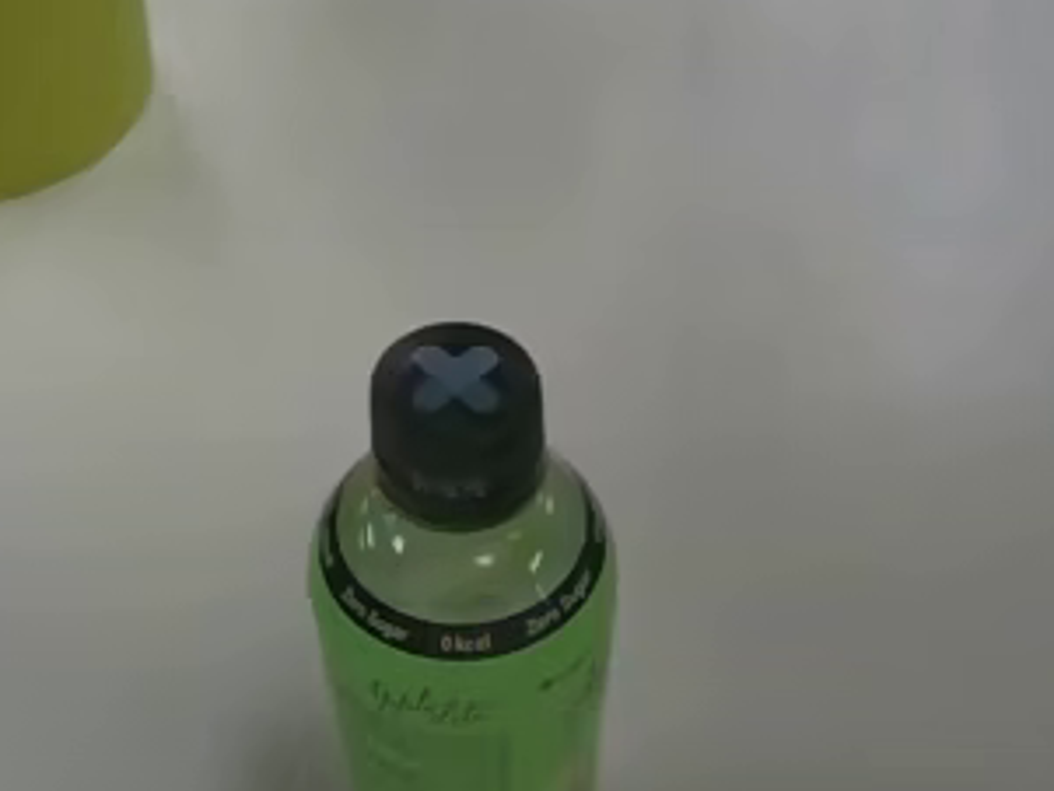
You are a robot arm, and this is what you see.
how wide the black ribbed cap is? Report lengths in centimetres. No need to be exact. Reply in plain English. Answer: Something like 3 cm.
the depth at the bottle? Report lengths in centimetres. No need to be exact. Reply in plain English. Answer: Looks like 26 cm.
